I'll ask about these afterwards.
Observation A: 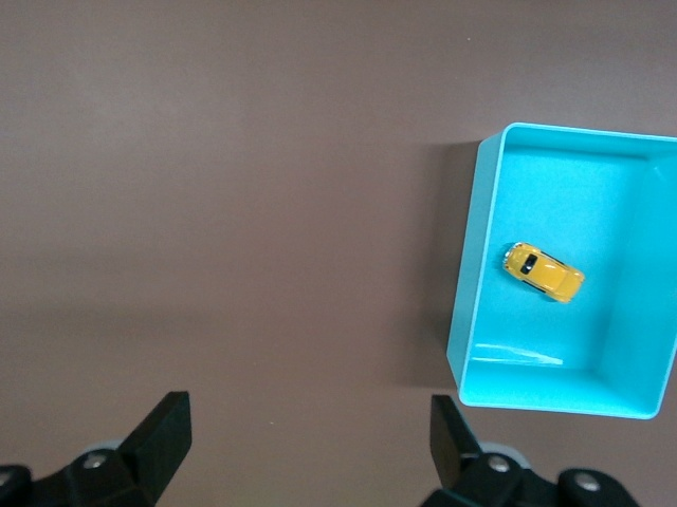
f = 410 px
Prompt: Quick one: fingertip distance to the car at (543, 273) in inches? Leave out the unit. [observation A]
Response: 17.3

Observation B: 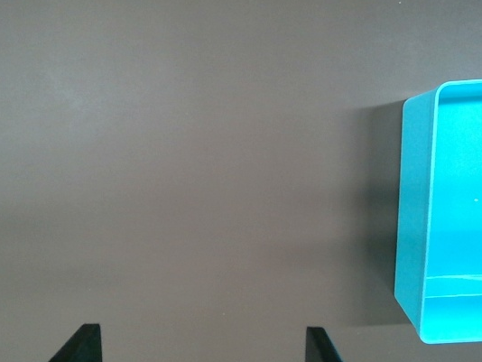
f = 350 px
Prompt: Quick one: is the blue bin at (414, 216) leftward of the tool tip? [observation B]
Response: No

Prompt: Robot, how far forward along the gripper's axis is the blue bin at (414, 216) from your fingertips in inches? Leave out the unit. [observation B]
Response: 11.5

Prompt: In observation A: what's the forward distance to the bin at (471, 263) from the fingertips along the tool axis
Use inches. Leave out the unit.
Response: 13.1

